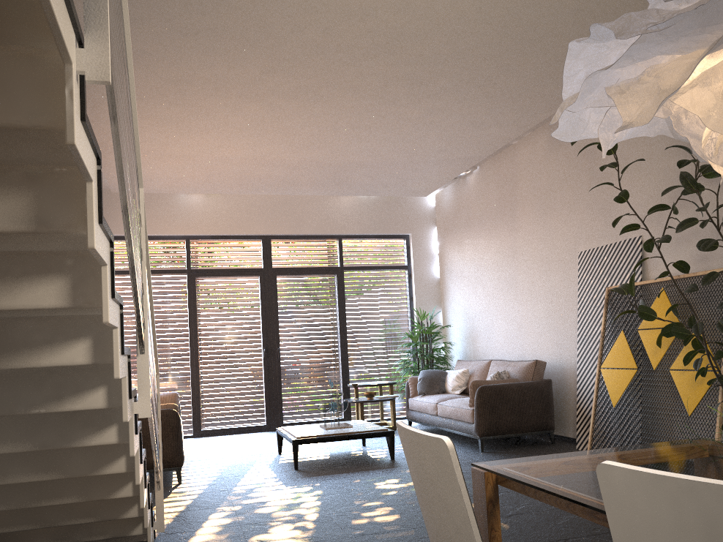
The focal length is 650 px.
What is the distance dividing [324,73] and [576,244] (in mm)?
3202

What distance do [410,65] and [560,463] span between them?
400cm

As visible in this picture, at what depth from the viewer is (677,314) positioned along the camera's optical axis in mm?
5042

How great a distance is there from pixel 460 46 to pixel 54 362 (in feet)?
13.2

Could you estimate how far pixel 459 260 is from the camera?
9632mm

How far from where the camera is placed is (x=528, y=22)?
15.7 feet

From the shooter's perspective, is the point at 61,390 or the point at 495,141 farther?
the point at 495,141

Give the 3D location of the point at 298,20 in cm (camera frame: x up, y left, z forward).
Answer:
(173, 43, 459)

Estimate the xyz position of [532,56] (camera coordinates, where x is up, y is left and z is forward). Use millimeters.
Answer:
(1732, -1384, 5352)

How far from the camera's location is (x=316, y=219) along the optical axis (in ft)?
32.5

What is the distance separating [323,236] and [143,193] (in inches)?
283

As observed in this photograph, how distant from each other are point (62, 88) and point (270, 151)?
6.11 m

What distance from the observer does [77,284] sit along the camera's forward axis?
1.92m

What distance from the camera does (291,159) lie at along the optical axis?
779 centimetres

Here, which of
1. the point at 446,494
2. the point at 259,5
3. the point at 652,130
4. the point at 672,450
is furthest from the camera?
the point at 259,5

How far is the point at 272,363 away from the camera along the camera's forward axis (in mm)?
9545

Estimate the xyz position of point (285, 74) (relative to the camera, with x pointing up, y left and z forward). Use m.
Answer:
(1.61, 0.63, 5.43)

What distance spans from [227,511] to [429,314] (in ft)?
17.9

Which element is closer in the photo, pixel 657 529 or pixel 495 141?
pixel 657 529

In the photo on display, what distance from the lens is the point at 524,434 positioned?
677cm

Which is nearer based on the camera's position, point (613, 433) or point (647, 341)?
point (647, 341)

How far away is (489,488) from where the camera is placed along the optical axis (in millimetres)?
2142

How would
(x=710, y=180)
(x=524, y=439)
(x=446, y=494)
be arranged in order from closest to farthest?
(x=446, y=494) < (x=710, y=180) < (x=524, y=439)
